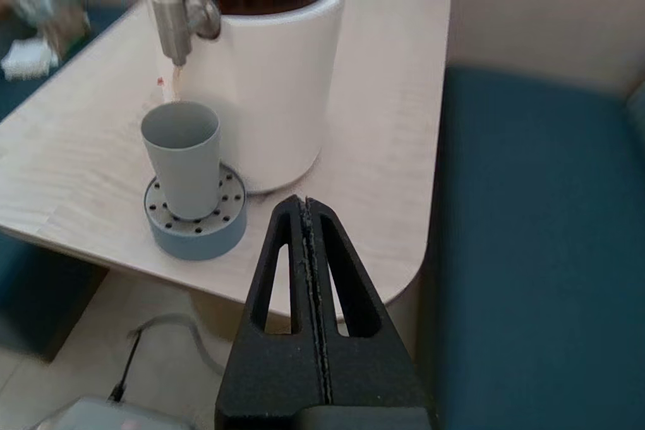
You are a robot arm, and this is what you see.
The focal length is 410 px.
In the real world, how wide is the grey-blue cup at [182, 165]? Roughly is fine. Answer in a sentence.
The real-world width of the grey-blue cup at [182, 165] is close to 7 cm.
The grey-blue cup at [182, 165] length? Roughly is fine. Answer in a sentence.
In the real world, the longest dimension of the grey-blue cup at [182, 165] is about 13 cm.
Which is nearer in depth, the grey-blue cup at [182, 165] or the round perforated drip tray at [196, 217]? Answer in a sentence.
Comparing how far the grey-blue cup at [182, 165] and the round perforated drip tray at [196, 217] are from the camera, the nearer is the grey-blue cup.
